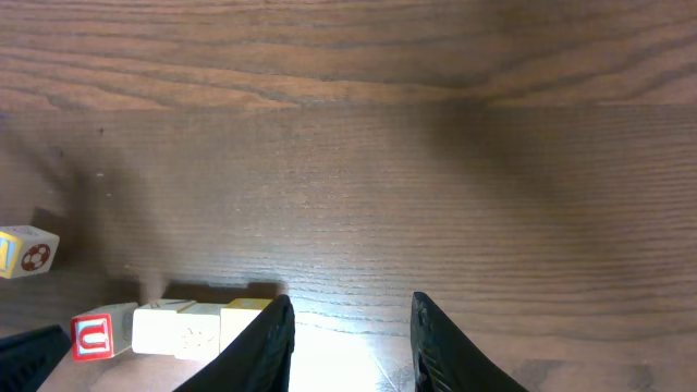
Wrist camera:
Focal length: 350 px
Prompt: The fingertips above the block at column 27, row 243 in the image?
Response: No.

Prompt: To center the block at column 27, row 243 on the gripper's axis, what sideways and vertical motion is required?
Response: The sideways and vertical offset from the gripper's axis to the block at column 27, row 243 is 23.0 cm to the left and 6.6 cm down.

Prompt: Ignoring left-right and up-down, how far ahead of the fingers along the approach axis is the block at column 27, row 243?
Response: The remaining forward travel before the fingers are even with the block at column 27, row 243 is 14.1 cm.

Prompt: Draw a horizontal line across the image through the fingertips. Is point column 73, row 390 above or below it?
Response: Point column 73, row 390 appears below the fingertips in the image.

